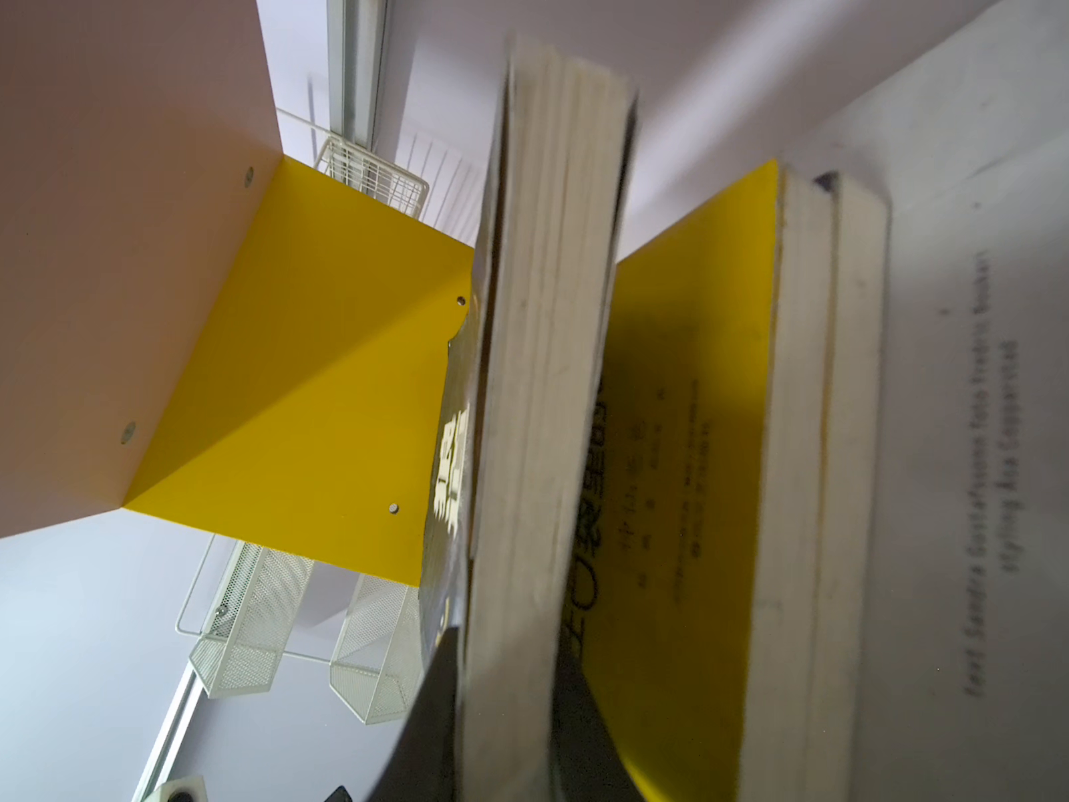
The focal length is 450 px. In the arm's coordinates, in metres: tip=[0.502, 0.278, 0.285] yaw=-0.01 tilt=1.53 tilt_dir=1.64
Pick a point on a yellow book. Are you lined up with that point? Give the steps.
Yellow book: at (684, 452)
Where the gripper would land if lowered vertically: (636, 692)
Error right in the image ≈ 0.043 m
Error up in the image ≈ 0.030 m
Image right, in the arm's axes = (cos(yaw), sin(yaw)) = (cos(-0.01), sin(-0.01)) = (1.000, -0.010)
Image up, in the arm's axes = (-sin(yaw), cos(yaw)) = (0.010, 1.000)
Move = error right × image right + error up × image up = 0.043 × (1.000, -0.010) + 0.030 × (0.010, 1.000) = (0.043, 0.030) m
Target = tip + move = (0.502, 0.278) + (0.043, 0.030) = (0.545, 0.308) m
Length of the move = √(0.043² + 0.030²) = 0.052 m
Lined up (within 0.02 m)? 0.052 ≥ 0.02, so no
